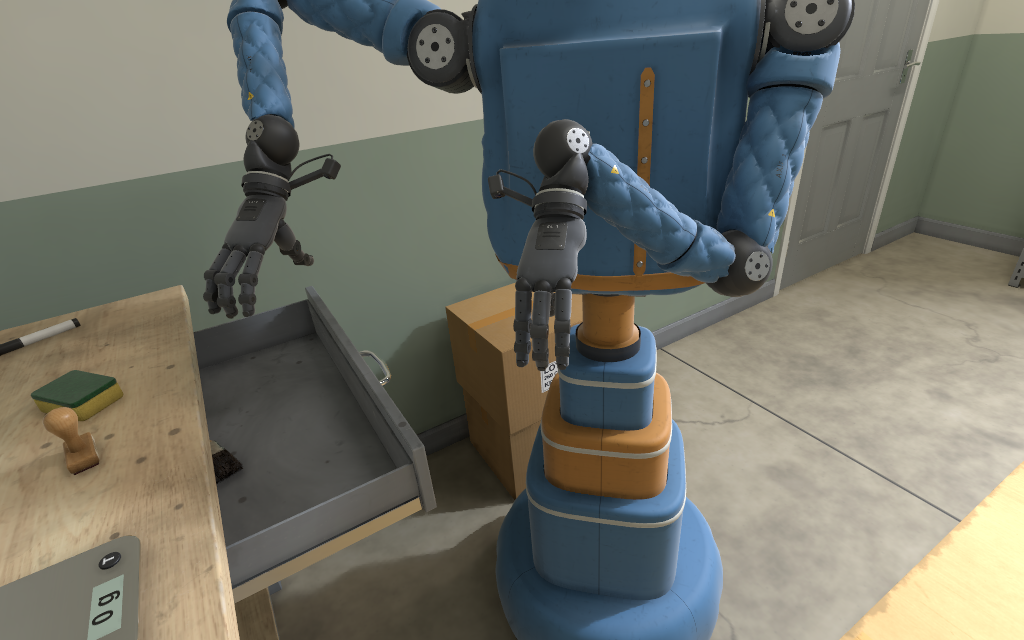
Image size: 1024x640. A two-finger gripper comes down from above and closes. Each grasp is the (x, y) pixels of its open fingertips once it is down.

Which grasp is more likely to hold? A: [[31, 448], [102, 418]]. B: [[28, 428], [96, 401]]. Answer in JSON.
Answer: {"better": "A", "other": "misses"}

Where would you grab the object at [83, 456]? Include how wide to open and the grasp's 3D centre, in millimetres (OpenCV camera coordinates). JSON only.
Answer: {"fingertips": [[41, 441], [92, 420]], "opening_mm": 52, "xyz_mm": [-539, 134, 639]}

